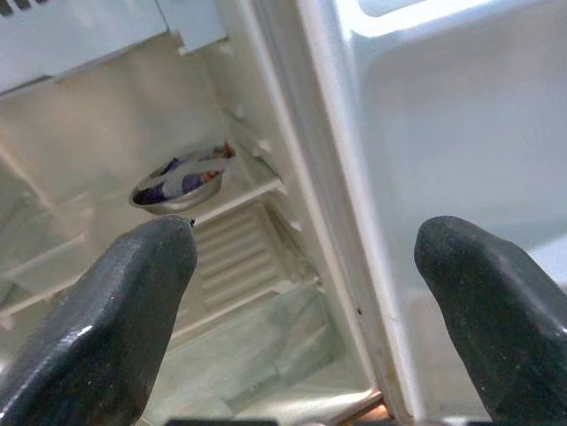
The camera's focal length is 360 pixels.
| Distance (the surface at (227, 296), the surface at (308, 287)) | 0.131 m |
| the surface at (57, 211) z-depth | 0.618 m |
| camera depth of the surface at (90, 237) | 0.438 m |
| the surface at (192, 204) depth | 0.485 m |
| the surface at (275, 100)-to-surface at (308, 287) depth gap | 0.250 m |
